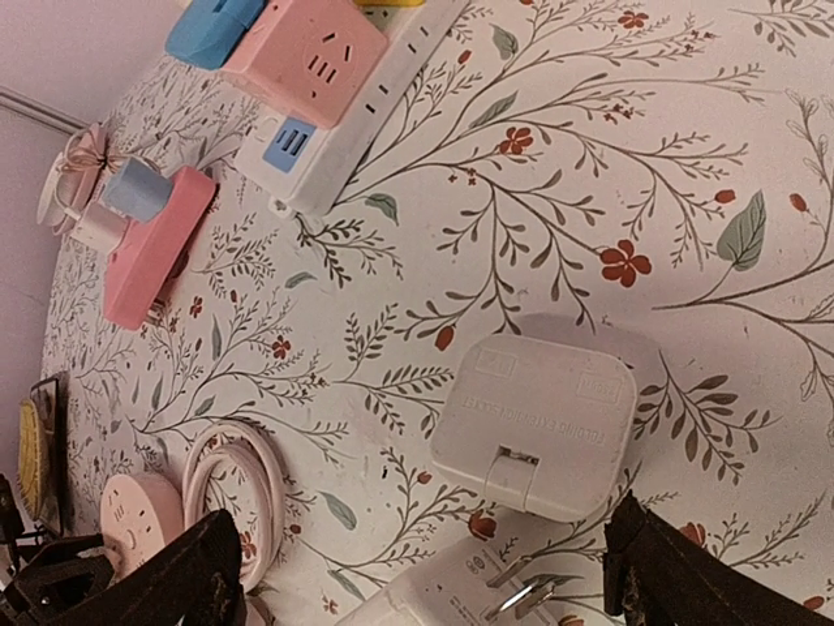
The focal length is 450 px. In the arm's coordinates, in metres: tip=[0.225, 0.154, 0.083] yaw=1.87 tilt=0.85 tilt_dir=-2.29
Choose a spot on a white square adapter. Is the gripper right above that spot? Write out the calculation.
White square adapter: at (534, 429)
Going straight down, the gripper lands at: (500, 502)
Error right in the picture ≈ 0.011 m
Error up in the picture ≈ 0.024 m
Picture right, in the arm's axes = (cos(yaw), sin(yaw)) = (cos(1.87), sin(1.87)) = (-0.295, 0.956)
Picture up, in the arm's axes = (-sin(yaw), cos(yaw)) = (-0.956, -0.295)
Move = error right * picture right + error up * picture up = 0.011 * (-0.295, 0.956) + 0.024 * (-0.956, -0.295) = (-0.026, 0.003) m
New position = tip + move = (0.225, 0.154) + (-0.026, 0.003) = (0.199, 0.157) m
Length of the move = sqrt((-0.026)^2 + 0.003^2) = 0.026 m
Lined up (within 0.02 m)? 0.026 >= 0.02, so no
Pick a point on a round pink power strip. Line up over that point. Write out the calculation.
Round pink power strip: at (140, 505)
Going straight down, the gripper lands at: (500, 502)
Error right in the picture ≈ -0.256 m
Error up in the picture ≈ -0.037 m
Picture right, in the arm's axes = (cos(yaw), sin(yaw)) = (cos(1.87), sin(1.87)) = (-0.295, 0.956)
Picture up, in the arm's axes = (-sin(yaw), cos(yaw)) = (-0.956, -0.295)
Move = error right * picture right + error up * picture up = -0.256 * (-0.295, 0.956) + (-0.037) * (-0.956, -0.295) = (0.111, -0.234) m
New position = tip + move = (0.225, 0.154) + (0.111, -0.234) = (0.336, -0.080) m
Length of the move = sqrt(0.111^2 + (-0.234)^2) = 0.259 m
Lined up before moving (within 0.02 m)? 0.259 >= 0.02, so no
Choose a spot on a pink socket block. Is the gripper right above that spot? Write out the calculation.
Pink socket block: at (305, 59)
Going straight down, the gripper lands at: (500, 502)
Error right in the picture ≈ -0.061 m
Error up in the picture ≈ 0.182 m
Picture right, in the arm's axes = (cos(yaw), sin(yaw)) = (cos(1.87), sin(1.87)) = (-0.295, 0.956)
Picture up, in the arm's axes = (-sin(yaw), cos(yaw)) = (-0.956, -0.295)
Move = error right * picture right + error up * picture up = -0.061 * (-0.295, 0.956) + 0.182 * (-0.956, -0.295) = (-0.156, -0.112) m
New position = tip + move = (0.225, 0.154) + (-0.156, -0.112) = (0.069, 0.042) m
Length of the move = sqrt((-0.156)^2 + (-0.112)^2) = 0.192 m
Lined up (within 0.02 m)? 0.192 >= 0.02, so no
